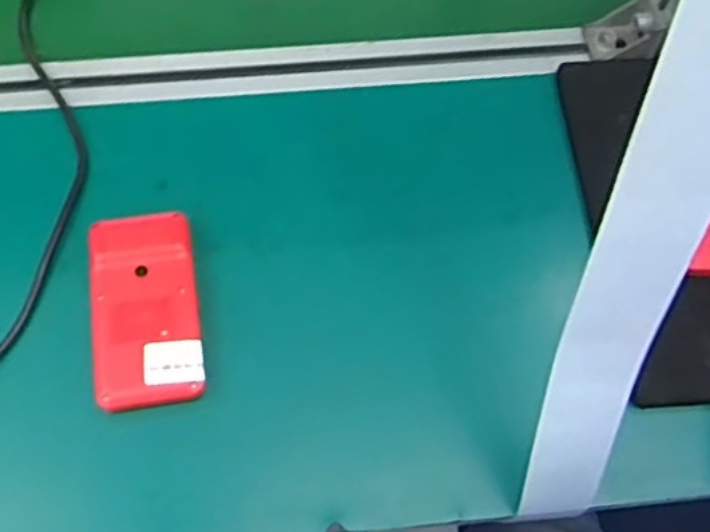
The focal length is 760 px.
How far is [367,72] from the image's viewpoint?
1.842 ft

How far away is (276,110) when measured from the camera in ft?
1.78

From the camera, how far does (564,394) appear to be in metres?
0.37

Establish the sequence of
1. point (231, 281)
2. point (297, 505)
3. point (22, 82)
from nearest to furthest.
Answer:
point (297, 505)
point (231, 281)
point (22, 82)

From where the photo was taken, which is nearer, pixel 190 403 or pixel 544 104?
pixel 190 403

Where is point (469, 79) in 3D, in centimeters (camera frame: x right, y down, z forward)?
(8.4, -13.7, 56.2)

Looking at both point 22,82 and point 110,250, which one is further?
point 22,82

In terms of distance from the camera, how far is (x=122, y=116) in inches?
20.62

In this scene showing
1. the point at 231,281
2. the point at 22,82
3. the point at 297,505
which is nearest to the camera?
the point at 297,505

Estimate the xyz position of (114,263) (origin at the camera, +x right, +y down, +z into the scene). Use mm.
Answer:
(-147, -1, 458)

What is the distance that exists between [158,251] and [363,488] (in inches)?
7.41

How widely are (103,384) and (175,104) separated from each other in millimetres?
210

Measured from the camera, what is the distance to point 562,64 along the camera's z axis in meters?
0.56

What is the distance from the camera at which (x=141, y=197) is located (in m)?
0.50

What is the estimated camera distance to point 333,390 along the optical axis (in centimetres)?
45.7

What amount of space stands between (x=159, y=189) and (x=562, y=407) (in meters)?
0.29

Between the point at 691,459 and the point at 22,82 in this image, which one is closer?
the point at 691,459

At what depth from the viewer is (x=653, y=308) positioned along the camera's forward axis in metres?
0.33

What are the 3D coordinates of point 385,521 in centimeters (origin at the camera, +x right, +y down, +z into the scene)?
(1.7, 14.3, 42.5)

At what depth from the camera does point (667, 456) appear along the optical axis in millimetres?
457

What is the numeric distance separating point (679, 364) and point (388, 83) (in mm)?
276

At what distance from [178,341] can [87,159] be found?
0.15m

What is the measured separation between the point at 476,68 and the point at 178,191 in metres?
0.24
